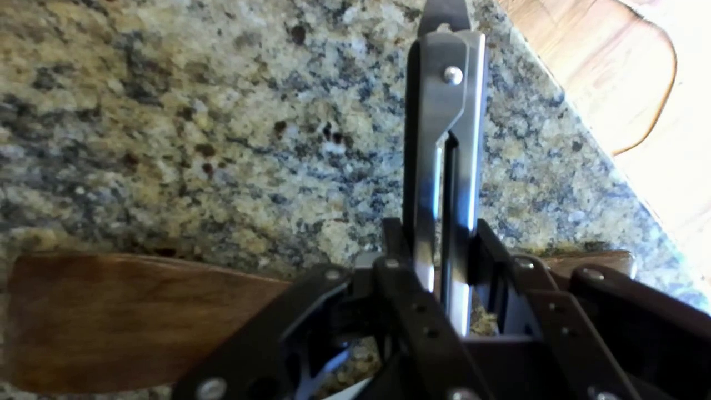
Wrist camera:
- The spot at (61, 220) is how far from the camera? Reply in plain English.
- The spot at (61, 220) sits 17.6 centimeters from the camera.
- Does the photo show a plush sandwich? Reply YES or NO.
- NO
- At which pixel can you see the dark-brown wooden spatula, and how far away, in cm?
- (138, 323), 18.3 centimeters
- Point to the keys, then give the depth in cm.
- I can't find the keys in this picture.
